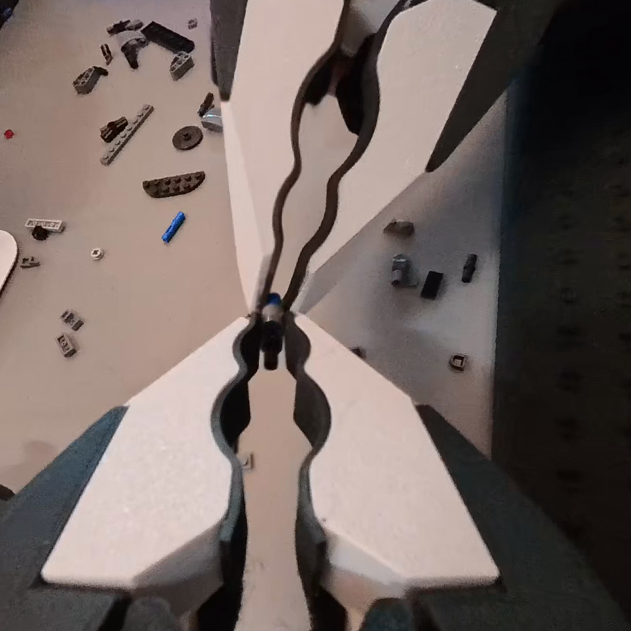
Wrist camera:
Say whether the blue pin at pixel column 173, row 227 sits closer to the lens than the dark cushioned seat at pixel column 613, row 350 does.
No.
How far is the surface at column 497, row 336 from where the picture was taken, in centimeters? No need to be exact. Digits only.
23
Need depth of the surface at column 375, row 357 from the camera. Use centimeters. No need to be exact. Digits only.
25
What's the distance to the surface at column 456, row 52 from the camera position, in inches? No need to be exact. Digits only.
5
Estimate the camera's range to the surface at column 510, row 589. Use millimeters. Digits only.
61
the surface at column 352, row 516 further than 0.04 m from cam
Yes.
